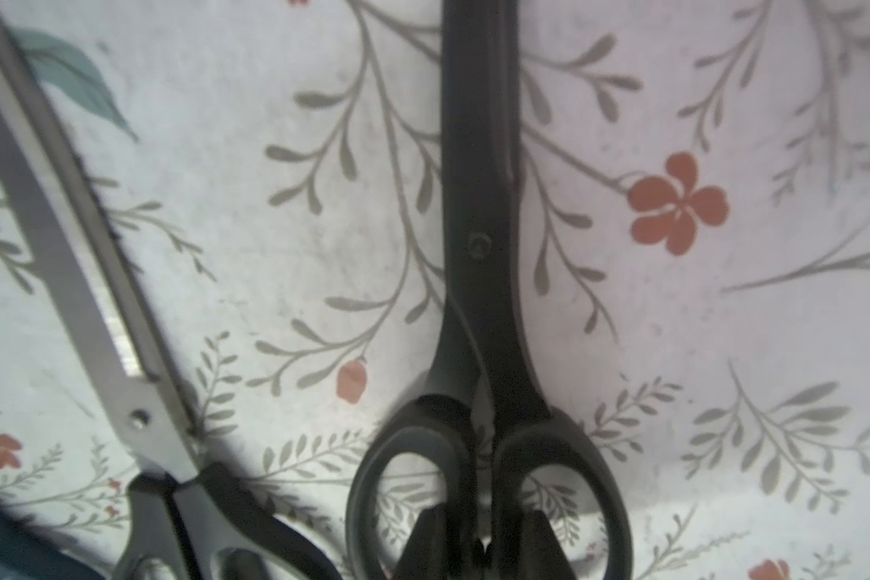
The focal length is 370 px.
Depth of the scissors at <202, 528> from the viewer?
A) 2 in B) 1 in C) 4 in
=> C)
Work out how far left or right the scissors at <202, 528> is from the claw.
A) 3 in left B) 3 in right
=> A)
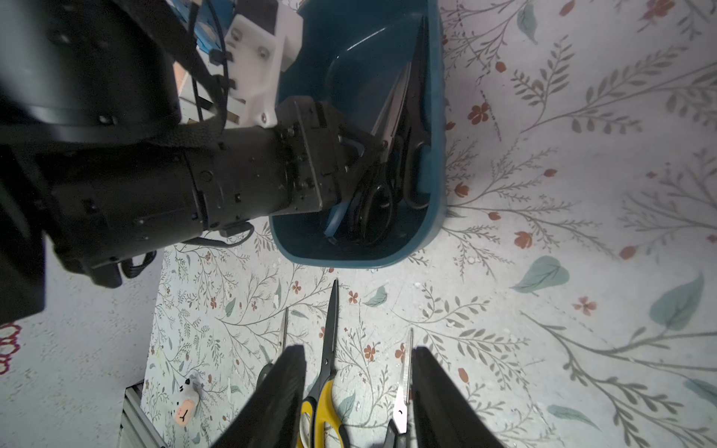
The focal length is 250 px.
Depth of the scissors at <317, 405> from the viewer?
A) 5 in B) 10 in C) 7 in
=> B)
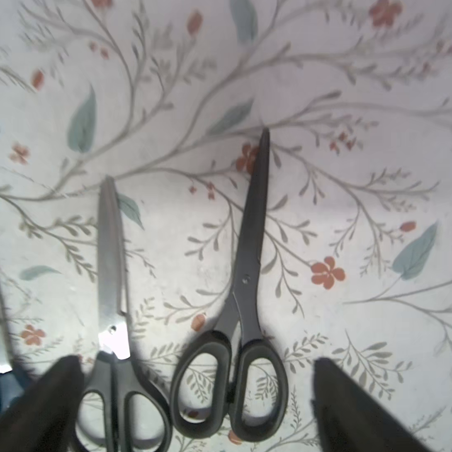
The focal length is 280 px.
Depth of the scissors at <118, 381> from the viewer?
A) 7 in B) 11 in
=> A)
